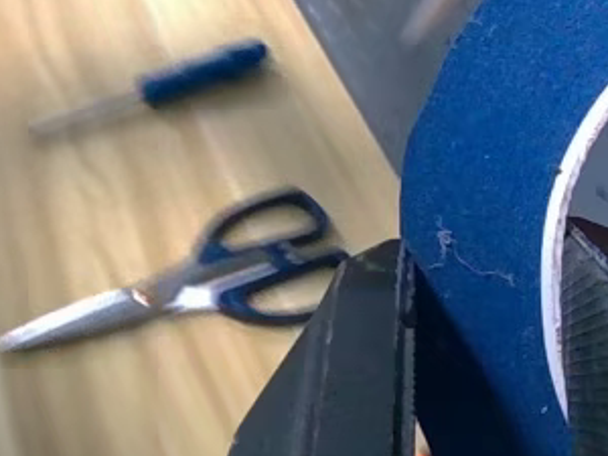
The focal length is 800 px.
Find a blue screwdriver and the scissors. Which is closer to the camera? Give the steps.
Blue screwdriver: at (163, 86), depth ≈ 48.7 cm
Scissors: at (221, 276), depth ≈ 41.7 cm
Comparison: 41.7 < 48.7
Answer: scissors
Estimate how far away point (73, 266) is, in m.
0.408
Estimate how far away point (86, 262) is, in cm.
41.1
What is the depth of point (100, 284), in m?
0.404
